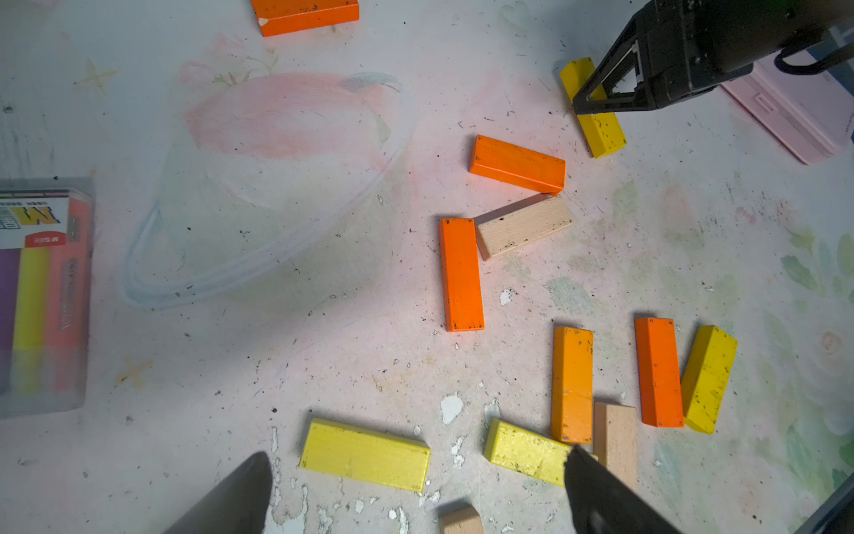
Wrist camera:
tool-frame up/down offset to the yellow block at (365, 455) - Down 4.3 in.
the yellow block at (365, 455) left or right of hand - Left.
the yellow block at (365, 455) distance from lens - 8.4 in.
